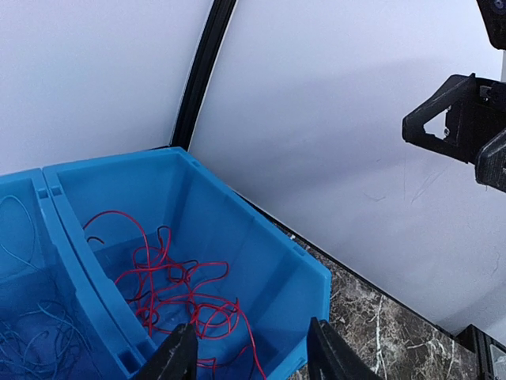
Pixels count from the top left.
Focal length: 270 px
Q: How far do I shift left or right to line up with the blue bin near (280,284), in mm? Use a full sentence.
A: With respect to the gripper tips, the lateral displacement of the blue bin near (280,284) is 25 mm right.
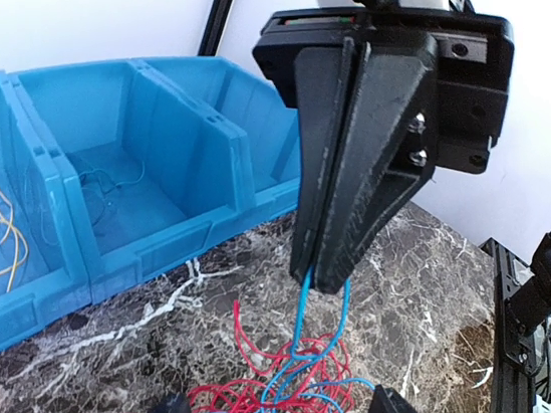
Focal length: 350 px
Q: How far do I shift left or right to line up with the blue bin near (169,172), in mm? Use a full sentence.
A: With respect to the gripper tips, the lateral displacement of the blue bin near (169,172) is 114 mm left.
